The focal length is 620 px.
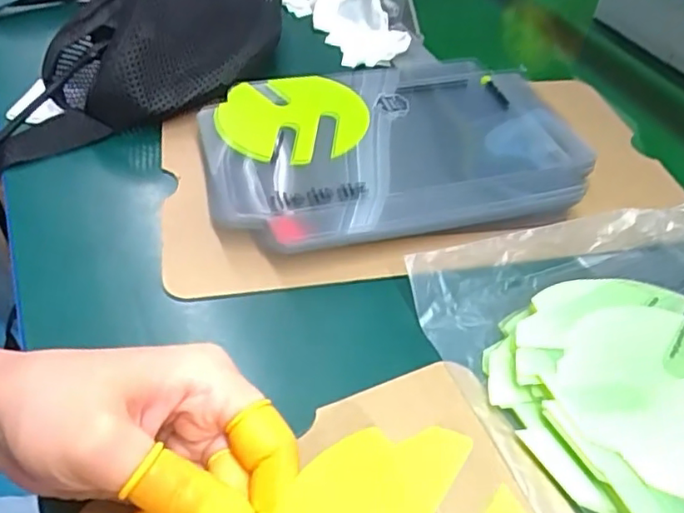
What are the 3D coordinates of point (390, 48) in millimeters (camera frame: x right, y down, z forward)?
(41, -174, 516)

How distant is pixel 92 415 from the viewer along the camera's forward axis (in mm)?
194

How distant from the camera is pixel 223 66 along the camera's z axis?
1.413 ft

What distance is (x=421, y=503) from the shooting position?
0.196 metres

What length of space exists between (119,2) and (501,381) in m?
0.369

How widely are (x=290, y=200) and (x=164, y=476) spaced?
0.604 ft

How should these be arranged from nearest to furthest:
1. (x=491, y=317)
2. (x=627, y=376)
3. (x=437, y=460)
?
(x=437, y=460), (x=627, y=376), (x=491, y=317)

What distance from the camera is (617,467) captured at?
0.846 feet

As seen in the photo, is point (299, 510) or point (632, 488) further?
point (632, 488)

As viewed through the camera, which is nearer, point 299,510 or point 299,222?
point 299,510

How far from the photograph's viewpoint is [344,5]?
0.541 m

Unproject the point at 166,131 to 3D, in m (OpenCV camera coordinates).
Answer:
(-0.120, -0.086, 0.423)

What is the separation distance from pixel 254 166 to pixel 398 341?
13.4 centimetres

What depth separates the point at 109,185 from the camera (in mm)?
394

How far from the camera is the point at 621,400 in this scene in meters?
0.277

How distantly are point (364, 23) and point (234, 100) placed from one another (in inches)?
6.57

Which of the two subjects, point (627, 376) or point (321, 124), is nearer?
point (627, 376)

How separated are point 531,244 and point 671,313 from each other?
0.256 ft

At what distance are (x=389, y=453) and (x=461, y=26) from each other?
0.921m

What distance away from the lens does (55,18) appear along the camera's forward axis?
0.534 meters

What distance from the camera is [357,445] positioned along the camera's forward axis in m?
0.207

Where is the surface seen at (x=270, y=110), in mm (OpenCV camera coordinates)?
(-48, -98, 415)

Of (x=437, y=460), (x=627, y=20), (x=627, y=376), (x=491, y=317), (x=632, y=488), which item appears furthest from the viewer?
(x=627, y=20)
